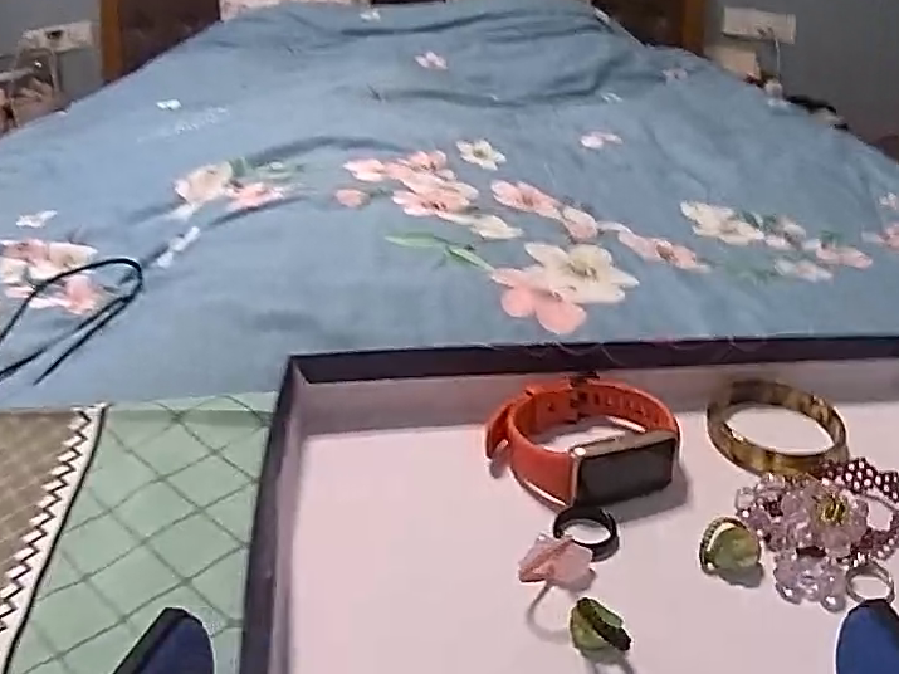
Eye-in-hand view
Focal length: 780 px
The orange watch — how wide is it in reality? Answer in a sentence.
From the image, the width of the orange watch is estimated at 73 mm.
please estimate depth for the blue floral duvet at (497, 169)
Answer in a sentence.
The distance from the camera to the blue floral duvet is 898 mm.
